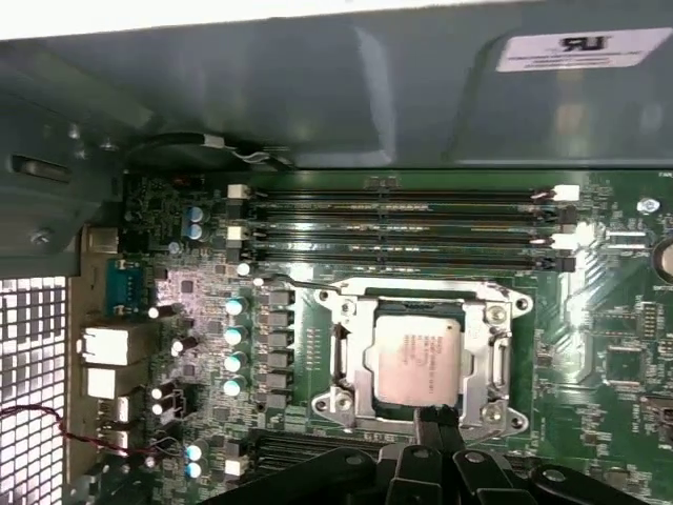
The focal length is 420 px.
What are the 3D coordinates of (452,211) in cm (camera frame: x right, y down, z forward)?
(5.5, -2.3, 19.5)

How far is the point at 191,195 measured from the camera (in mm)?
218

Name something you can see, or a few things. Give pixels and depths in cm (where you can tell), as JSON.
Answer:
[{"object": "grey case wall", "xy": [317, 95], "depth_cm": 11.9}, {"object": "thin wire locking lever", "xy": [297, 280]}, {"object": "green motherboard", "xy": [620, 368], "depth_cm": 18.4}, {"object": "cpu cover", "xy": [421, 309], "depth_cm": 19.6}]

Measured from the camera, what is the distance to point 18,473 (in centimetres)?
17.2

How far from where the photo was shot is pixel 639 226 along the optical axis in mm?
182

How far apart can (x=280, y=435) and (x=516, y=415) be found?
115 millimetres

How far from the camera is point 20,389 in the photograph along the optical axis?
0.172 metres

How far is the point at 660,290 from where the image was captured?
0.181 m

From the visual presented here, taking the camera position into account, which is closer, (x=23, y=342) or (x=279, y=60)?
(x=279, y=60)

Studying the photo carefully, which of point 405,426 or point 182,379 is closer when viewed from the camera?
point 405,426

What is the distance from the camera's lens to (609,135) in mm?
143

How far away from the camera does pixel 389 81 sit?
0.106 m

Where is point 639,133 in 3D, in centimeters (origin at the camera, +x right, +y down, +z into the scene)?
(10.4, -4.3, 14.0)

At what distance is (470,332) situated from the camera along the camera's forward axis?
18.8 centimetres

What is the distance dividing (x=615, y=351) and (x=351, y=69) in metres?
0.171

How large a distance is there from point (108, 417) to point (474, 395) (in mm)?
184

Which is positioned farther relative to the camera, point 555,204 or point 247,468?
point 247,468

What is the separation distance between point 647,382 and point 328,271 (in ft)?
0.495
